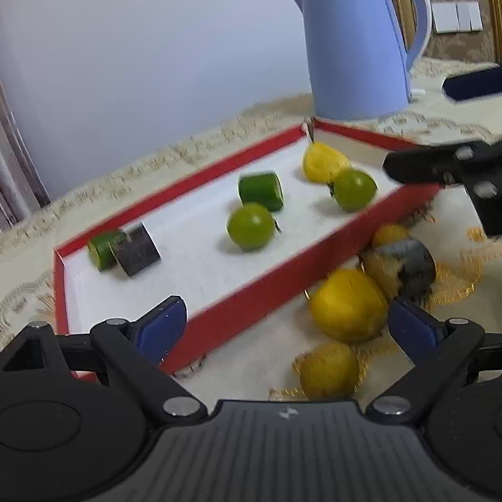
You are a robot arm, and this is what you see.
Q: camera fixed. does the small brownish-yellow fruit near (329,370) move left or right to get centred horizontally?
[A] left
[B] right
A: A
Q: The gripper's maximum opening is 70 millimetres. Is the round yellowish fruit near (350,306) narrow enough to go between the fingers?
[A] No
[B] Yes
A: B
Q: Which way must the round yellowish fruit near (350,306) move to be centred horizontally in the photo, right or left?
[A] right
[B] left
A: B
